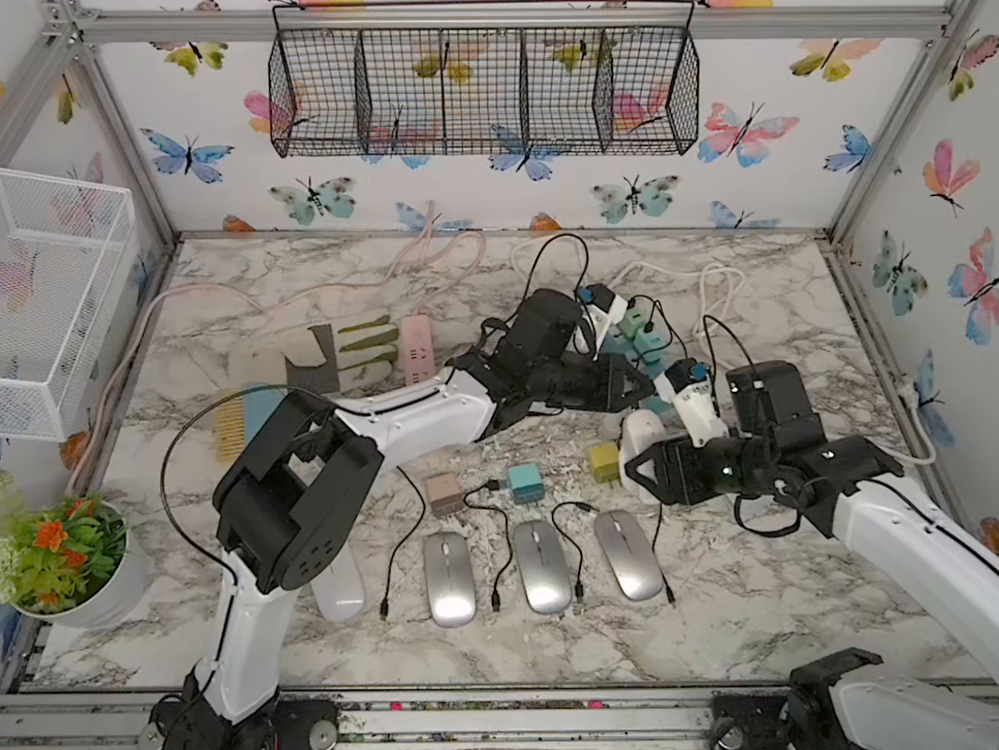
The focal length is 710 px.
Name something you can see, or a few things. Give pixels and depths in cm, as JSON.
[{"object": "teal charger plug", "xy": [527, 483], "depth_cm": 91.8}, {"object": "black charging cable white mouse", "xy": [422, 512], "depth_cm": 91.7}, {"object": "black cable middle mouse", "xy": [590, 506], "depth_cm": 91.8}, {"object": "silver mouse", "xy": [447, 556], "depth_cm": 86.1}, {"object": "silver mouse", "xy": [632, 562], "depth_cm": 86.1}, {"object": "pink charger plug", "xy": [444, 489], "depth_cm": 92.2}]
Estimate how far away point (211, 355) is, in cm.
107.8
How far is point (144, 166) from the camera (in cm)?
114.9
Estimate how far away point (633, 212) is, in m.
1.246
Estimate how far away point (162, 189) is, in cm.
119.6
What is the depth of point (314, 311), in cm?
112.6
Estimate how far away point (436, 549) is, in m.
0.878
